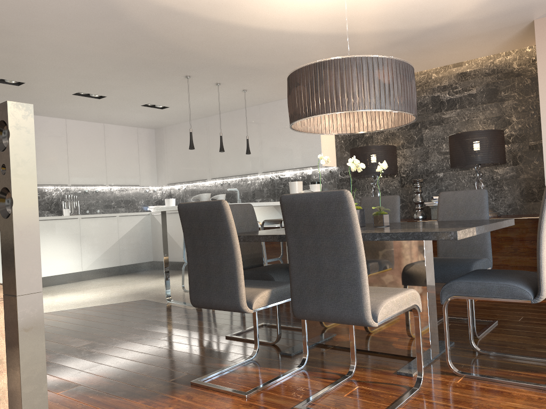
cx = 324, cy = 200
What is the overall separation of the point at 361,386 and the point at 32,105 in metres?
1.85

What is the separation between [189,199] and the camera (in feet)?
28.0

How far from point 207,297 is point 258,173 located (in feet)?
15.7

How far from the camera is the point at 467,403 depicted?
2060 mm

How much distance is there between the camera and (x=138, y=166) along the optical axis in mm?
8224

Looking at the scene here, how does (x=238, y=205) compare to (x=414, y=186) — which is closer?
(x=238, y=205)

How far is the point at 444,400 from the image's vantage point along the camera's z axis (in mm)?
2107

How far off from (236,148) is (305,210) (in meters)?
5.60

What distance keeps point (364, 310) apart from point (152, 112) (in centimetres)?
619

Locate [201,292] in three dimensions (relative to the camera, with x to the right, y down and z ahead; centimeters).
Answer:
(-64, 48, 243)

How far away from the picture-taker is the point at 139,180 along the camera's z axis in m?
8.22

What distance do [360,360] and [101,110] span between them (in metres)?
5.82

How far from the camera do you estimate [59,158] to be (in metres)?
7.13

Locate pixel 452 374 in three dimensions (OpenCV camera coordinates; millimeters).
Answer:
(658, 899, 2418)

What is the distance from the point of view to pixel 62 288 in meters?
6.38

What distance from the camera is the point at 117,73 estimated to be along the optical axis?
513cm

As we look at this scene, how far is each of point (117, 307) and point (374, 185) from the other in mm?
3266

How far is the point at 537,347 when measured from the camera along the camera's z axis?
276cm

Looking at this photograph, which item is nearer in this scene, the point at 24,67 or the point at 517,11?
the point at 517,11

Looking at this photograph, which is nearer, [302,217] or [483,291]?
[302,217]

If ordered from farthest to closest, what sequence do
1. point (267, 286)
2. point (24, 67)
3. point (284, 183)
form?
point (284, 183) > point (24, 67) > point (267, 286)

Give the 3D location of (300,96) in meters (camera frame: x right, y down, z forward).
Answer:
(-0.14, -0.60, 2.71)

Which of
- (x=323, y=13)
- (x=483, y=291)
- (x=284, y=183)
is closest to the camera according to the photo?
(x=483, y=291)
